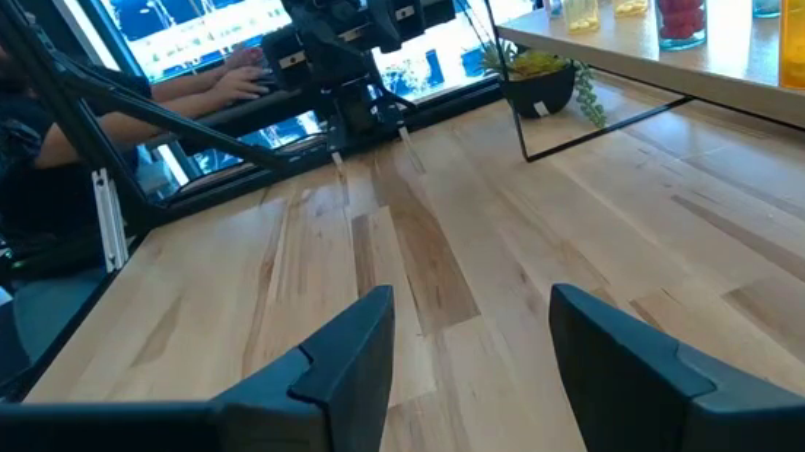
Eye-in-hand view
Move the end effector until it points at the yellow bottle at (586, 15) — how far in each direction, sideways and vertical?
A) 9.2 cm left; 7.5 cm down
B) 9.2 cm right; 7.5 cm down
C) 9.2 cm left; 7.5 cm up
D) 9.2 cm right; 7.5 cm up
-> D
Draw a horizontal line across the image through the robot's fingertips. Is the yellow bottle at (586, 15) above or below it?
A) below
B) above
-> B
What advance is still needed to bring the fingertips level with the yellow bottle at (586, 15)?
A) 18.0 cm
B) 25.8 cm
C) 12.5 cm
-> B
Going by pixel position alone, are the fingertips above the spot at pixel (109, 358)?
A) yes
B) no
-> A
